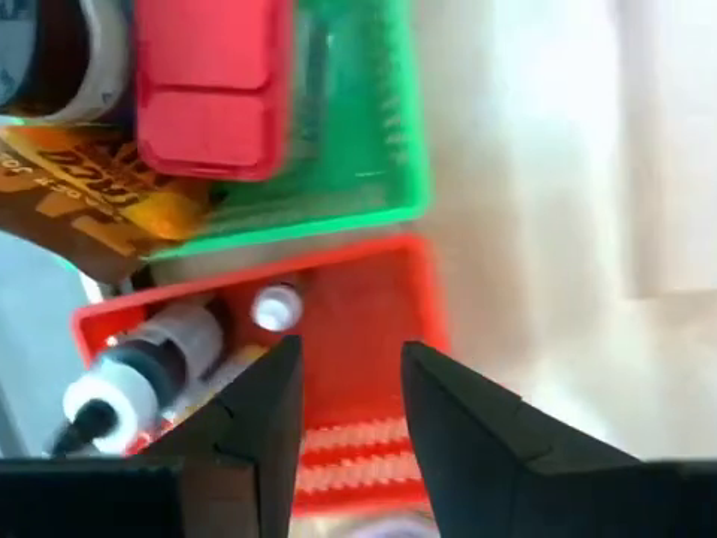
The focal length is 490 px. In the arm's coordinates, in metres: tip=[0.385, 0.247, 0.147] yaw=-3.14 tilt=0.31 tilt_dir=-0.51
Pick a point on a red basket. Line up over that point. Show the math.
Red basket: at (369, 290)
Going straight down, the gripper lands at: (403, 262)
Offset right in the picture ≈ -0.016 m
Offset up in the picture ≈ -0.014 m
Picture right, in the arm's axes = (cos(yaw), sin(yaw)) = (cos(-3.14), sin(-3.14)) = (-1.000, -0.002)
Picture up, in the arm's axes = (-sin(yaw), cos(yaw)) = (0.002, -1.000)
Move = offset right × picture right + offset up × picture up = -0.016 × (-1.000, -0.002) + (-0.014) × (0.002, -1.000) = (0.016, 0.014) m
Goal = tip + move = (0.385, 0.247) + (0.016, 0.014) = (0.401, 0.261) m
Length of the move = √(0.016² + 0.014²) = 0.021 m
Lined up to begin with (within 0.02 m)? 0.021 ≥ 0.02, so no
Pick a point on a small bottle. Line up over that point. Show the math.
Small bottle: at (163, 356)
Going straight down, the gripper lands at: (403, 262)
Offset right in the picture ≈ -0.087 m
Offset up in the picture ≈ -0.029 m
Picture right, in the arm's axes = (cos(yaw), sin(yaw)) = (cos(-3.14), sin(-3.14)) = (-1.000, -0.002)
Picture up, in the arm's axes = (-sin(yaw), cos(yaw)) = (0.002, -1.000)
Move = offset right × picture right + offset up × picture up = -0.087 × (-1.000, -0.002) + (-0.029) × (0.002, -1.000) = (0.087, 0.029) m
Goal = tip + move = (0.385, 0.247) + (0.087, 0.029) = (0.472, 0.276) m
Length of the move = √(0.087² + 0.029²) = 0.092 m
Lined up to begin with (within 0.02 m)? 0.092 ≥ 0.02, so no
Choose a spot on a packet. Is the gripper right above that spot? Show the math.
Packet: at (57, 186)
Going straight down, the gripper lands at: (403, 262)
Offset right in the picture ≈ -0.096 m
Offset up in the picture ≈ 0.038 m
Picture right, in the arm's axes = (cos(yaw), sin(yaw)) = (cos(-3.14), sin(-3.14)) = (-1.000, -0.002)
Picture up, in the arm's axes = (-sin(yaw), cos(yaw)) = (0.002, -1.000)
Move = offset right × picture right + offset up × picture up = -0.096 × (-1.000, -0.002) + 0.038 × (0.002, -1.000) = (0.096, -0.038) m
Goal = tip + move = (0.385, 0.247) + (0.096, -0.038) = (0.481, 0.209) m
Length of the move = √(0.096² + (-0.038)²) = 0.103 m
Lined up (within 0.02 m)? 0.103 ≥ 0.02, so no
